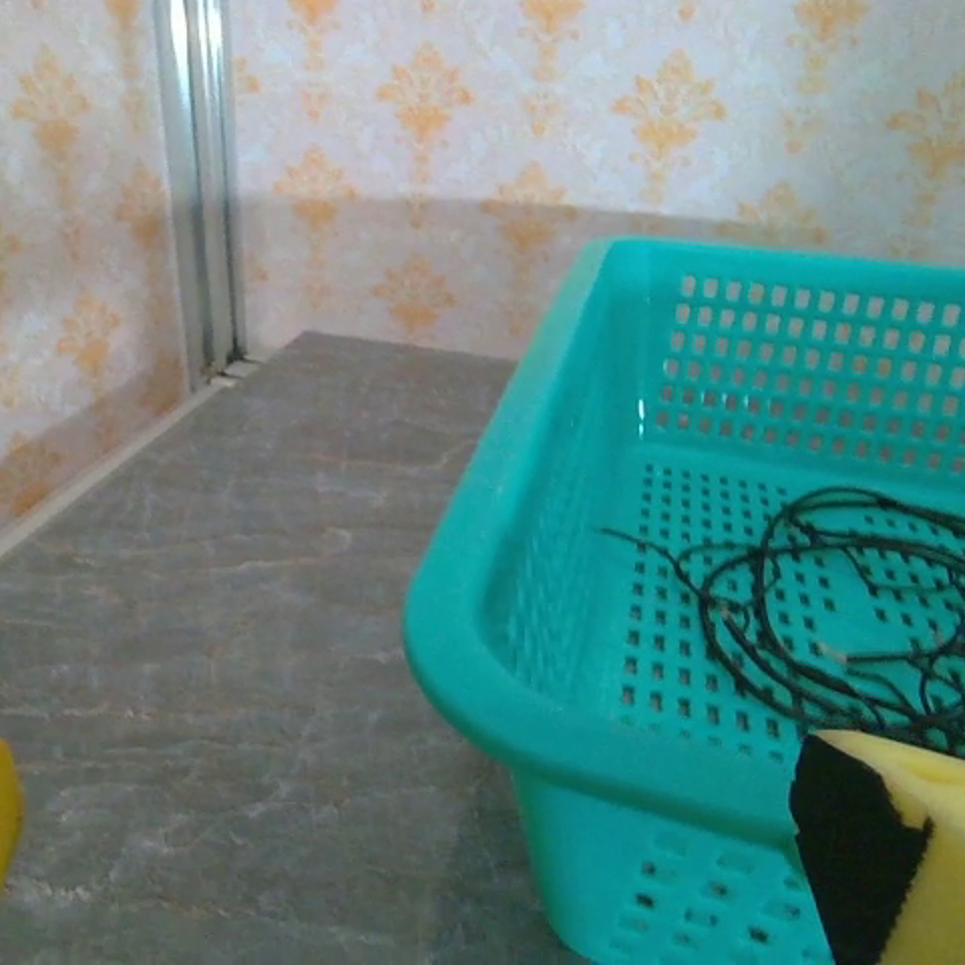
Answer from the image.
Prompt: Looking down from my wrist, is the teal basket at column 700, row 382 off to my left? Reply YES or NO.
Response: NO

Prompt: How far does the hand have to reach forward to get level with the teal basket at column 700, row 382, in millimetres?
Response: 308 mm

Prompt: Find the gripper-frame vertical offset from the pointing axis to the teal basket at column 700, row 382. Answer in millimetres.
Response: 53 mm down

